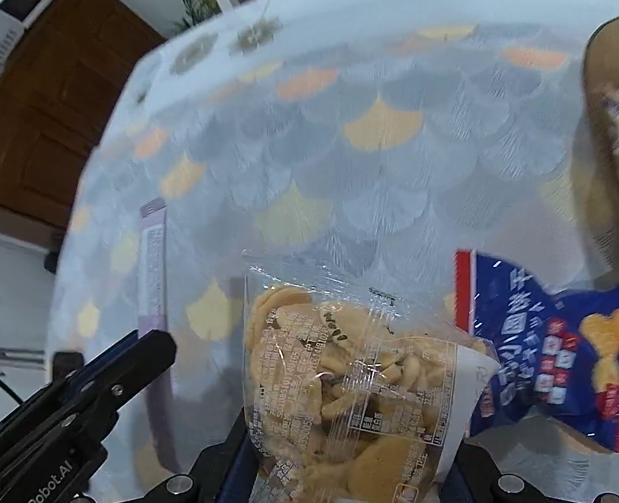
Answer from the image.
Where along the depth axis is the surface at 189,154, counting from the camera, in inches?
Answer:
Around 12.9 inches.
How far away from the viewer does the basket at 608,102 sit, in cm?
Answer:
I'd say 13.1 centimeters.
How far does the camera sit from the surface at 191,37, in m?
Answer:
Depth: 0.474 meters.
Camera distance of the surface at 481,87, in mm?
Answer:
Roughly 221 millimeters.
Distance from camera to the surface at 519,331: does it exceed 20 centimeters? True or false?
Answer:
false
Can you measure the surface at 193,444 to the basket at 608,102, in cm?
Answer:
It comes to 34.4 centimeters.
